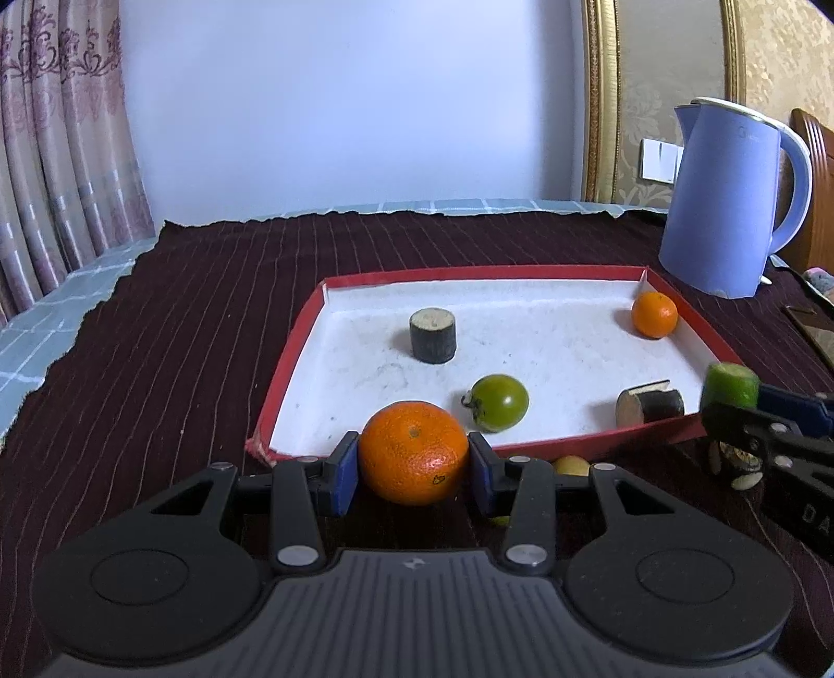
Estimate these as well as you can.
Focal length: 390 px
What is the true 3D distance from the red tray seen at (292,349) to the green tomato seen at (498,403)?
14.1 centimetres.

Give your best guess for how wide the green tomato seen at (498,403) is.
3.4 centimetres.

So how far away from us is the green tomato seen at (498,403) in this picture?
21.1 centimetres.

The red tray seen at (292,349) vs the blue kettle seen at (730,198), which is nearer the lens?
The red tray.

